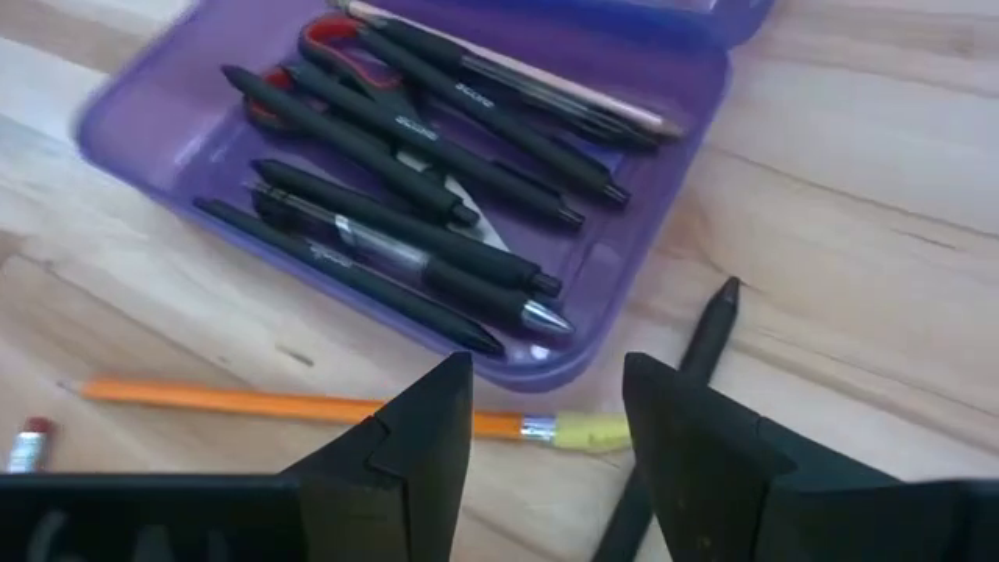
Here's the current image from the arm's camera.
The gripper must shift which way to line up with the slim black pen at x=590, y=178, left or right? Return JSON. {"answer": "right"}
In which lateral direction, left or right, does the orange pencil sit relative to the gripper? Return JSON. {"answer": "right"}
Estimate the left/right move needed to align the gripper with the purple box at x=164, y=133. Use m. Return JSON. Positive means right. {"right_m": -0.157}
Up or down in my own frame, to aim at the purple box? Return JSON. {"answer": "up"}
